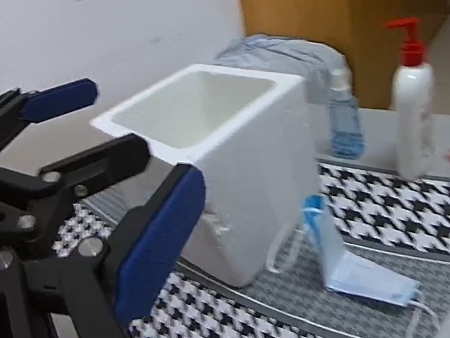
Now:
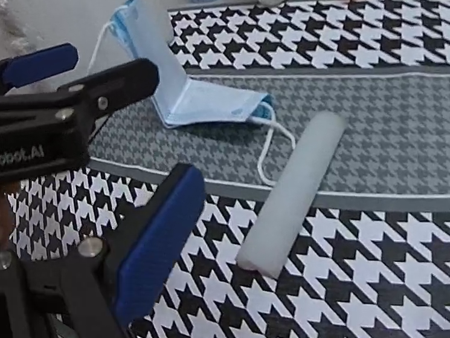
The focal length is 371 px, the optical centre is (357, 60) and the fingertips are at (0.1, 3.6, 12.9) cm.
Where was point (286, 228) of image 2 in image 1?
out of view
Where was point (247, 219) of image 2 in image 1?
out of view
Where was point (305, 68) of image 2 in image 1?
[443, 254]
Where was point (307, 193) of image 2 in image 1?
out of view
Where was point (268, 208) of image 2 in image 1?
out of view
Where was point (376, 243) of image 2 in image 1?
out of view
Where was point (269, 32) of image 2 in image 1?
[410, 210]
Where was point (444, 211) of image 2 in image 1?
out of view
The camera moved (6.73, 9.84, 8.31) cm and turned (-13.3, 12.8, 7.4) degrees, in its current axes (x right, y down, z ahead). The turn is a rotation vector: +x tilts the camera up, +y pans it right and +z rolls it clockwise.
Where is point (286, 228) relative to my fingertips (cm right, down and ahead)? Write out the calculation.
Same point in image 1: out of view, so can't triangulate
Estimated depth ≈ 16.9 cm
Right of the camera ≈ -3.5 cm
Down from the camera ≈ 8.3 cm
Offset = (right, down, depth) - fingertips = (-3.5, 8.3, 16.9) - (0.1, 3.6, 12.9) = (-3.6, 4.7, 4.0) cm
Between the fingers? no
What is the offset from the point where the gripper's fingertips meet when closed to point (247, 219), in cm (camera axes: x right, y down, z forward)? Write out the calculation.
Same point in image 1: out of view, so can't triangulate
Estimated depth ≈ 18.5 cm
Right of the camera ≈ -6.1 cm
Down from the camera ≈ 8.8 cm
Offset = (right, down, depth) - fingertips = (-6.1, 8.8, 18.5) - (0.1, 3.6, 12.9) = (-6.2, 5.2, 5.6) cm
Between the fingers? no
